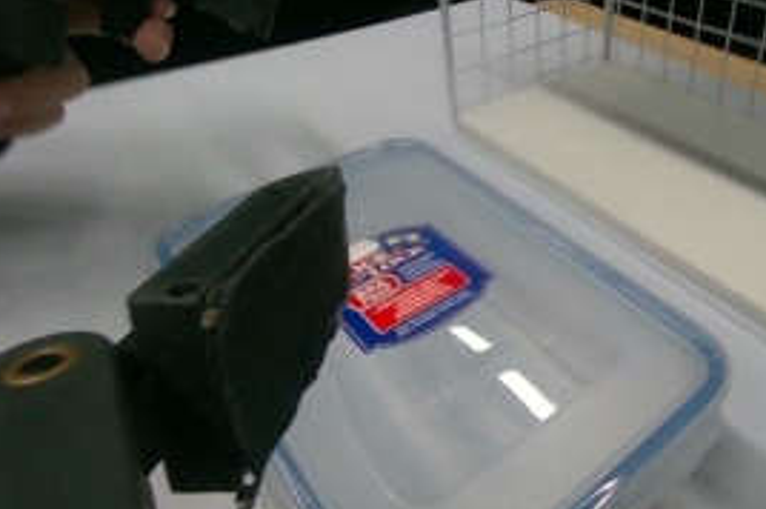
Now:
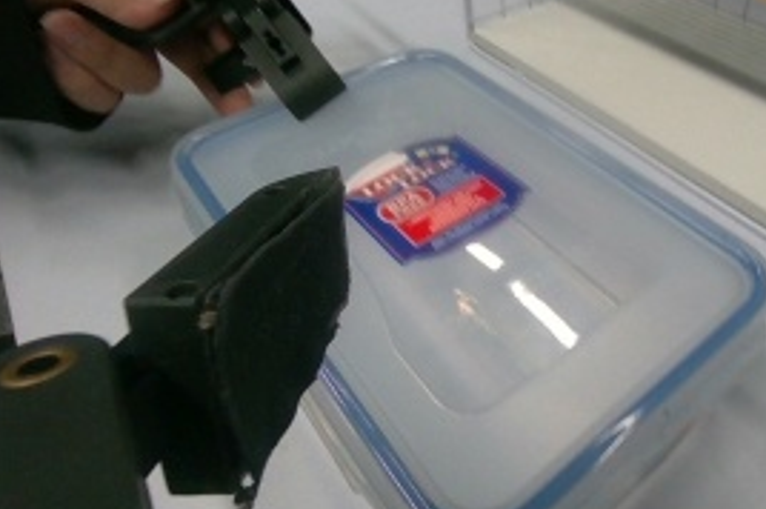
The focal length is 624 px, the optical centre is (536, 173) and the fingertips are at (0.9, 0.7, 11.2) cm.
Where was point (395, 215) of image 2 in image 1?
[363, 303]
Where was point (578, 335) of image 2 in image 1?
[541, 418]
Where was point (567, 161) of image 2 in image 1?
[534, 247]
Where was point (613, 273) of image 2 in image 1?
[577, 355]
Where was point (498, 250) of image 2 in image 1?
[466, 334]
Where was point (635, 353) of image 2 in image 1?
[596, 435]
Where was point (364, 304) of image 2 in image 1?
[326, 393]
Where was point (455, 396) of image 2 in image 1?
[410, 487]
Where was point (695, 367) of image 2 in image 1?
[654, 450]
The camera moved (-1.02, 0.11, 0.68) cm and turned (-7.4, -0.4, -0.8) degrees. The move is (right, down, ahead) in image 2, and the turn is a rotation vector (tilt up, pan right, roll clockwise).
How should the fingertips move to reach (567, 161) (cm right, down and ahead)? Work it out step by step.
In image 1: (534, 247)
Lens distortion: small
With the camera's turn undone = (534, 247) rotated by (7.4, 0.4, 0.8) degrees = (538, 166)
Shift in x = 538 − 567 = -29 px
Pixels from centre = 538 − 536 = 2 px
Depth = (focal length × move right − pixels from centre × move ahead) ÷ shift = (624 × (-1.02) − 2 × 0.68) ÷ (-29) = (-636.48 − 1.36) ÷ (-29) = -637.84 ÷ (-29) = 22.0 cm
Right of the camera = (x − centre x) × depth ÷ focal length = (567 − 536) × 22.0 ÷ 624 = 1.1 cm
Down from the camera = (y − centre y) × depth ÷ focal length = (161 − 173) × 22.0 ÷ 624 = -0.4 cm
From the fingertips = (right, down, depth) − fingertips = (1.1, -0.4, 22.0) − (0.9, 0.7, 11.2) = (0.2, -1.1, 10.8) cm
Between the fingers? no
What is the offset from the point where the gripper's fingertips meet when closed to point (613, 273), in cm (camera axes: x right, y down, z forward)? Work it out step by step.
In image 1: (577, 355)
Lens distortion: small
With the camera's turn undone = (577, 355) rotated by (7.4, 0.4, 0.8) degrees = (578, 271)
Shift in x = 578 − 613 = -35 px
Pixels from centre = 578 − 536 = 42 px
Depth = (focal length × move right − pixels from centre × move ahead) ÷ shift = (624 × (-1.02) − 42 × 0.68) ÷ (-35) = (-636.48 − 28.56) ÷ (-35) = -665.04 ÷ (-35) = 19.0 cm
Right of the camera = (x − centre x) × depth ÷ focal length = (613 − 536) × 19.0 ÷ 624 = 2.3 cm
Down from the camera = (y − centre y) × depth ÷ focal length = (273 − 173) × 19.0 ÷ 624 = 3.0 cm
From the fingertips = (right, down, depth) − fingertips = (2.3, 3.0, 19.0) − (0.9, 0.7, 11.2) = (1.4, 2.3, 7.8) cm
Between the fingers? no
